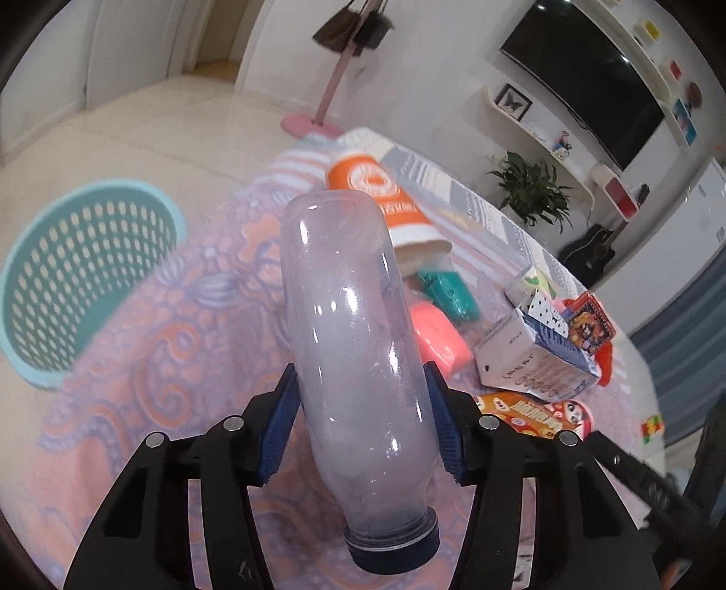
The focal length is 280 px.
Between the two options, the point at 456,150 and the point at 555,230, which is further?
the point at 555,230

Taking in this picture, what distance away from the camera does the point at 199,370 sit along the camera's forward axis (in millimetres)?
124

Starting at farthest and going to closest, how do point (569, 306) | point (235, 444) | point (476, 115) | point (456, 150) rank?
point (456, 150), point (476, 115), point (569, 306), point (235, 444)

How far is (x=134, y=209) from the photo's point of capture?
26.0 cm

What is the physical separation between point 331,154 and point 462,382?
0.983 ft

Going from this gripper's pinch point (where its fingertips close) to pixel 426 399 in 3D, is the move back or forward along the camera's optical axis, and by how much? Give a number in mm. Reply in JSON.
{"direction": "back", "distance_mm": 31}

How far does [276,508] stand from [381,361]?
0.091 m

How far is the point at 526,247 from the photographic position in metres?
0.451

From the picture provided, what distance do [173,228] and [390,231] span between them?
235 mm

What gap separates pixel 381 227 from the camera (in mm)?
123

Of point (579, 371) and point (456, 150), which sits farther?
point (456, 150)

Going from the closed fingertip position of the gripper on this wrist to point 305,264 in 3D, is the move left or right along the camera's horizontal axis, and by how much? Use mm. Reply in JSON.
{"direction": "left", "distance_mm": 23}

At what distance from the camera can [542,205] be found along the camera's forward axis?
117.2 cm

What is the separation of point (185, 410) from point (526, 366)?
22.0 centimetres

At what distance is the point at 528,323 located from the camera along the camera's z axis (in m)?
0.175

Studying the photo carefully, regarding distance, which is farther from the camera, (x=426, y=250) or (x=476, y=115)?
(x=476, y=115)

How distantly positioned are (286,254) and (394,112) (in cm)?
160.1

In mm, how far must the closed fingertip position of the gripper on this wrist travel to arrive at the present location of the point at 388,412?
38

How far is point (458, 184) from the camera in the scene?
0.462m

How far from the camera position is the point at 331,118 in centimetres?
140.0

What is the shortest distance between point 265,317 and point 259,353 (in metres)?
0.024

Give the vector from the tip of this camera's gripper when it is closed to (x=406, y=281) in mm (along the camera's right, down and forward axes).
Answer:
(36, -51, 97)

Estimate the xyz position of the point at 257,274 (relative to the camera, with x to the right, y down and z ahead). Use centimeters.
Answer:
(-6.9, -1.7, 17.3)

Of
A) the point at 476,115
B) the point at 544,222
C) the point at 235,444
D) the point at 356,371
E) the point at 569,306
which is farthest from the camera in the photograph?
the point at 544,222

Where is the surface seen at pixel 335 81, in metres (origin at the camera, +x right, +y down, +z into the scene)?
(-0.135, -1.065, 1.051)

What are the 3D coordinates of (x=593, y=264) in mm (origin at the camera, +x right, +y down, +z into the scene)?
(1686, -263, 1518)

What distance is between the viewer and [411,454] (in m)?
0.089
